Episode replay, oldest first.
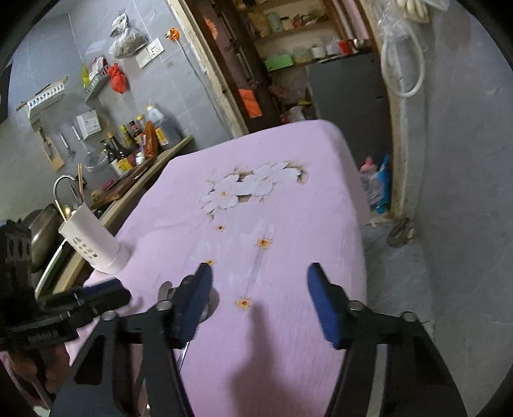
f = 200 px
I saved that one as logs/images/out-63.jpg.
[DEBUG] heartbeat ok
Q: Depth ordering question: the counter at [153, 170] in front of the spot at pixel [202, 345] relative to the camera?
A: Nope
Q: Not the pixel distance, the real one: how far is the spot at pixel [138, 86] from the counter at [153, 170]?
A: Approximately 53.3cm
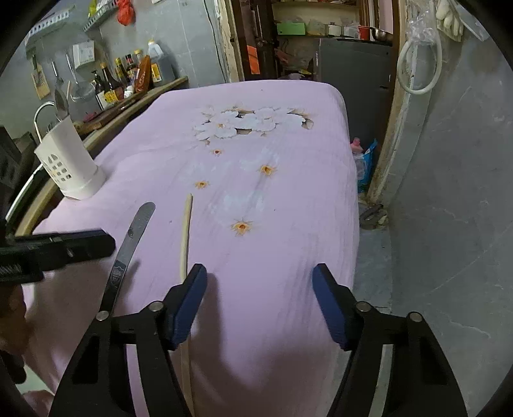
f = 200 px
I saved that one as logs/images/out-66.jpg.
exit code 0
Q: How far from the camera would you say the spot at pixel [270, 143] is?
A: Approximately 22.1cm
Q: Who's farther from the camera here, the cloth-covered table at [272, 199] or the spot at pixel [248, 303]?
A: The cloth-covered table at [272, 199]
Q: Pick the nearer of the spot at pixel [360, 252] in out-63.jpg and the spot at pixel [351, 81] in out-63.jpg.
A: The spot at pixel [360, 252] in out-63.jpg
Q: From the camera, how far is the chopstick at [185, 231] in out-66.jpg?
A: Approximately 15.5cm
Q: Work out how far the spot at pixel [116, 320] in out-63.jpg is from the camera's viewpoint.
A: Approximately 5.8cm
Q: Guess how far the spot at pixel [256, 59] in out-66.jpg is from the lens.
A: Approximately 114.5cm
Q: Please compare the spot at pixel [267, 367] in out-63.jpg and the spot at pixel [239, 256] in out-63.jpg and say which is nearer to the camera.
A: The spot at pixel [267, 367] in out-63.jpg
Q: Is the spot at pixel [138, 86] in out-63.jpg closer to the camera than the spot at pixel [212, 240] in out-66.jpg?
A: Nope
